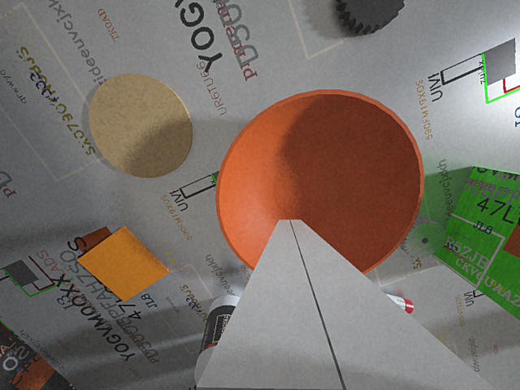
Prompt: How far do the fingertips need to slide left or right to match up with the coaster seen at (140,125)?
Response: 12.8 cm to the left

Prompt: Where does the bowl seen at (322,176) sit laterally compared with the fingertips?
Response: 4.0 cm to the right

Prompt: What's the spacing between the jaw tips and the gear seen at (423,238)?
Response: 18.1 cm

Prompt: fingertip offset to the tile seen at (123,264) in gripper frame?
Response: 17.2 cm to the left, 8.4 cm down, 6.6 cm forward

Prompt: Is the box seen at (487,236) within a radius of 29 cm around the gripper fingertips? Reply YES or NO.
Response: YES

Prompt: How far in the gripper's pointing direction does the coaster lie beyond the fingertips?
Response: 6.7 cm

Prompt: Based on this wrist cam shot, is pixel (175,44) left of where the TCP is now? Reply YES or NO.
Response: YES

